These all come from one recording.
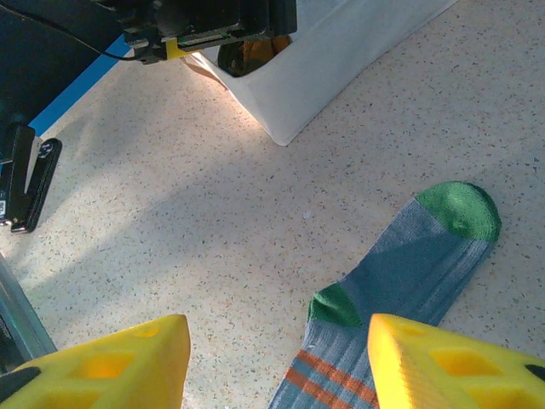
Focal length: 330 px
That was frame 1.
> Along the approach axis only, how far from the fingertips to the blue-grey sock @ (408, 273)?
Roughly 16.4 cm
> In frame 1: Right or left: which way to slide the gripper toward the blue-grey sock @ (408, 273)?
Right
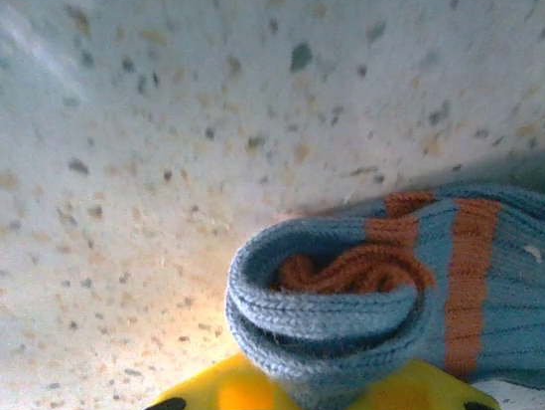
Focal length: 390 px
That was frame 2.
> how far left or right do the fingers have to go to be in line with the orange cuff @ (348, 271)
Right by 0.4 cm
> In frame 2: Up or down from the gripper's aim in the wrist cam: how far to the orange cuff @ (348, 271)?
Up by 3.1 cm
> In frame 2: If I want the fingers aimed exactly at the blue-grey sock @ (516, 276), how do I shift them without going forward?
Right by 4.5 cm; up by 1.9 cm
